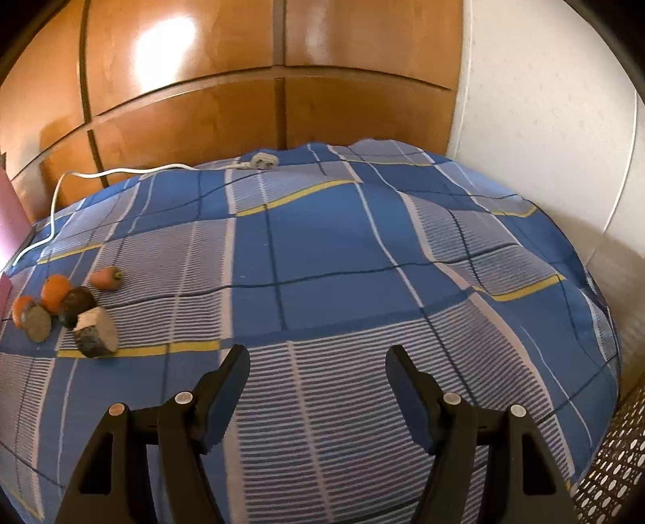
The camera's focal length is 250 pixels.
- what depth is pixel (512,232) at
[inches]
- 9.9 in
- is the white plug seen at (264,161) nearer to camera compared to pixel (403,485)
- No
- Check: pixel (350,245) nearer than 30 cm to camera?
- Yes
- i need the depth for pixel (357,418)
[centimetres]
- 11.1 cm
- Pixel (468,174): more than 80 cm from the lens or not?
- No
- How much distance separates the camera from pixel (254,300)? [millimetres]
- 168 mm
